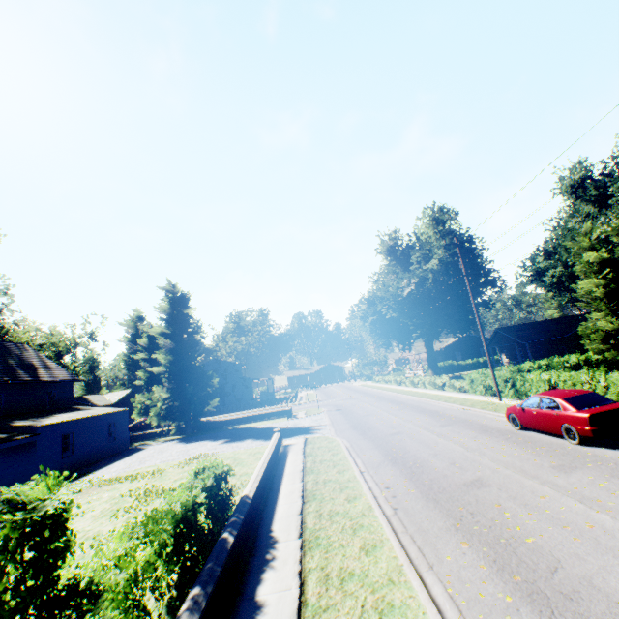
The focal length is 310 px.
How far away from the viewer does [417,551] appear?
20.8ft

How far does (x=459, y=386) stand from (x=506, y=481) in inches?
851

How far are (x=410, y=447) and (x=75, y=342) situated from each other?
1651 inches

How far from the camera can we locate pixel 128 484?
15.5 meters

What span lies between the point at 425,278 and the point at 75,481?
37100 millimetres

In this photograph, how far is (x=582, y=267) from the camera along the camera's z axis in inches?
1027

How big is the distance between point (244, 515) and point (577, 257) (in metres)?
32.5

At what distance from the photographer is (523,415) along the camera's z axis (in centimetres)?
1316

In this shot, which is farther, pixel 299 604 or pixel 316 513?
pixel 316 513

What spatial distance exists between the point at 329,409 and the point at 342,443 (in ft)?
54.8

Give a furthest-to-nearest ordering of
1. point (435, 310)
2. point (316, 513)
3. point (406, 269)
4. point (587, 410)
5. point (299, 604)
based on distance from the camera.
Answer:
1. point (406, 269)
2. point (435, 310)
3. point (587, 410)
4. point (316, 513)
5. point (299, 604)

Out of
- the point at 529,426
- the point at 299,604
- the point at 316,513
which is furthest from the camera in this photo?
the point at 529,426

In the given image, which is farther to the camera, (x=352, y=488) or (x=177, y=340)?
(x=177, y=340)

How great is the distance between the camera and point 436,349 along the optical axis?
59.7 meters

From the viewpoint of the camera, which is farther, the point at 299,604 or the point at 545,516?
the point at 545,516

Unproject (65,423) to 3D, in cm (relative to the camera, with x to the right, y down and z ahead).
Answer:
(-1701, 792, 2156)

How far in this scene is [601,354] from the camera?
2523cm

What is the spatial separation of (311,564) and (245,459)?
1115 cm

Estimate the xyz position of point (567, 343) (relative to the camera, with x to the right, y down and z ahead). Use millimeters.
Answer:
(29591, 3942, 35531)

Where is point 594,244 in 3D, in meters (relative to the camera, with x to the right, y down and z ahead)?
(23.58, -5.41, 25.62)

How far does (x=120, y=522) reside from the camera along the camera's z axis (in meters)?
10.5

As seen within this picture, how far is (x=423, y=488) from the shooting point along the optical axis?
30.5ft

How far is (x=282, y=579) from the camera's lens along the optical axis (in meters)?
5.98
